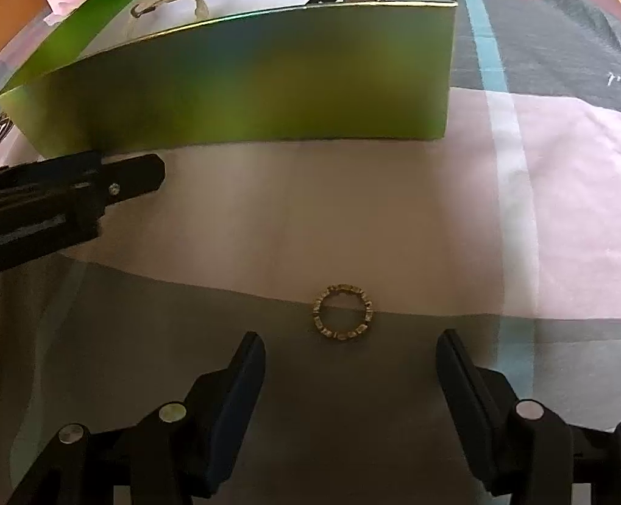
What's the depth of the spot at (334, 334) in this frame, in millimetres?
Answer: 131 mm
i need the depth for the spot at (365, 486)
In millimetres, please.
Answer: 106 mm
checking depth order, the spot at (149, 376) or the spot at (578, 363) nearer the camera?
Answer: The spot at (578, 363)
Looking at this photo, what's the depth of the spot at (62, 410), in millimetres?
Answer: 137 mm
